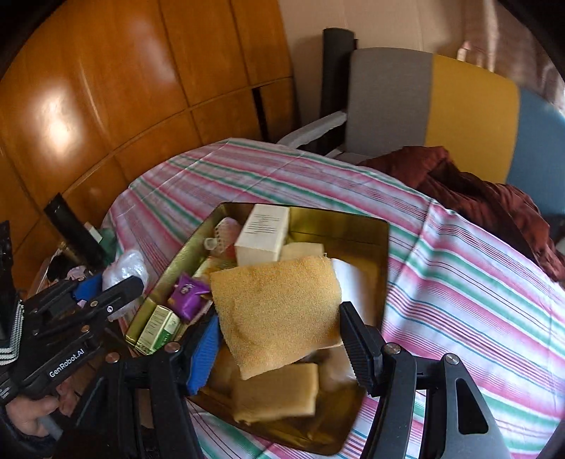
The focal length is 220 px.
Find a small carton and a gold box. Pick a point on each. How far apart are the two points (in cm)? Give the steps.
Small carton: at (261, 238), depth ≈ 26.2 cm
Gold box: at (357, 239), depth ≈ 30.3 cm
Gap across the image ≈ 13.5 cm
Depth gap = 30.3 - 26.2 = 4.1 cm
Total distance = sqrt(gap across the image^2 + depth gap^2) = sqrt(13.5^2 + 4.1^2) = 14.1 cm
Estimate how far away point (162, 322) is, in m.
0.235
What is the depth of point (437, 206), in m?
0.334
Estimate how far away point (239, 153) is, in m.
0.624
